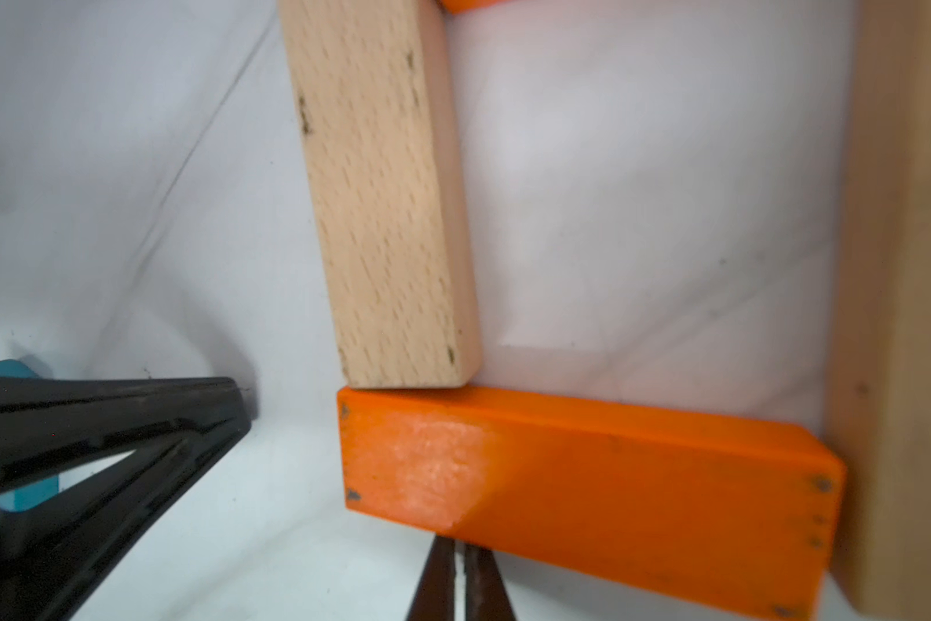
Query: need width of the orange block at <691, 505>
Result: Approximately 3.1 centimetres.
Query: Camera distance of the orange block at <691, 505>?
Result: About 6.7 centimetres.
